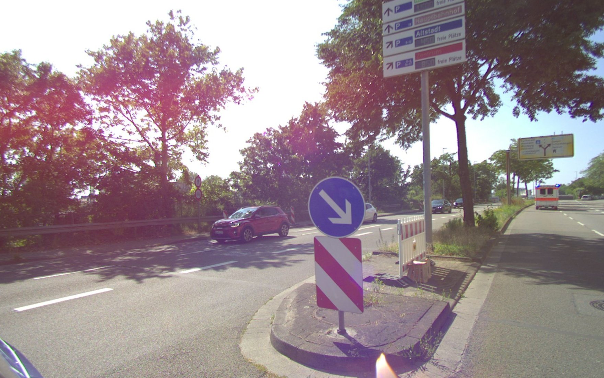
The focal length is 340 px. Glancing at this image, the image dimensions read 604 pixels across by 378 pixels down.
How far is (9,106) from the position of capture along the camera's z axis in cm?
1442

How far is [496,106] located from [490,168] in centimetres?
3885

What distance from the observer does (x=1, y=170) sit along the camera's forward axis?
13805 mm

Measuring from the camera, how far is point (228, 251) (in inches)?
480

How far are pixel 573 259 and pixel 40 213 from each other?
17706mm

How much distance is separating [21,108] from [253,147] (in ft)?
59.5

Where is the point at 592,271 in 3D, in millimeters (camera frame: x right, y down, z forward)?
(6023, 1671, 7312)

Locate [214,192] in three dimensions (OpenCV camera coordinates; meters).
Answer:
(-5.49, 0.19, 21.33)

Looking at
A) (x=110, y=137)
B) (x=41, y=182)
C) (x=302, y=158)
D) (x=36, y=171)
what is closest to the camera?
(x=36, y=171)

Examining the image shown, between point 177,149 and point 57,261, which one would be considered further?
point 177,149

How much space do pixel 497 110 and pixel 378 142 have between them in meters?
5.57

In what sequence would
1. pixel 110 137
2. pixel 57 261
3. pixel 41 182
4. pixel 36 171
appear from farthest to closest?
pixel 110 137, pixel 41 182, pixel 36 171, pixel 57 261

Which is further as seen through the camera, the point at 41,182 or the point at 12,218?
the point at 41,182

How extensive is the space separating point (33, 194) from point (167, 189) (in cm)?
679

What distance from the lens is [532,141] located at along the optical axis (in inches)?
1398

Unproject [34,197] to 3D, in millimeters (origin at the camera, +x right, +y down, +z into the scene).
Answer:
(-10832, 353, 13580)

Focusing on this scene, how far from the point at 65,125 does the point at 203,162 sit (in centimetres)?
759

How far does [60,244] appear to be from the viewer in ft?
44.0

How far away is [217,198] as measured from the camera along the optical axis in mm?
22754

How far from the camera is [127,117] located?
20492 millimetres

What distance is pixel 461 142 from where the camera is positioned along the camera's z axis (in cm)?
1481

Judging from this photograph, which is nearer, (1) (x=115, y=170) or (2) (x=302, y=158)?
(1) (x=115, y=170)

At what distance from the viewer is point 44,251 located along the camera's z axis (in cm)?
1241
